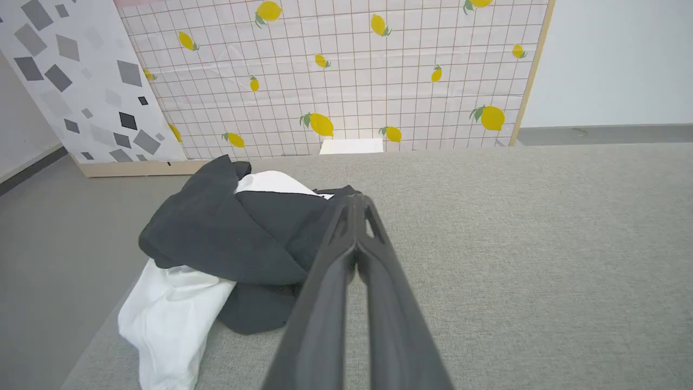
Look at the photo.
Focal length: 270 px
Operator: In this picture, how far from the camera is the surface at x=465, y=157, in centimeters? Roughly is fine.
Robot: 42
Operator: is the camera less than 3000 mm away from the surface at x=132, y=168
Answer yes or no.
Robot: yes
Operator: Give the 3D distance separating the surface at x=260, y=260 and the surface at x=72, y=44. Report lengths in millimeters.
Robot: 1167
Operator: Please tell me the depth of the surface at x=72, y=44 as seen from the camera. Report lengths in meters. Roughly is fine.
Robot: 0.83
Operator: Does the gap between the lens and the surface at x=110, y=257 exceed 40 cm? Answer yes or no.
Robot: yes
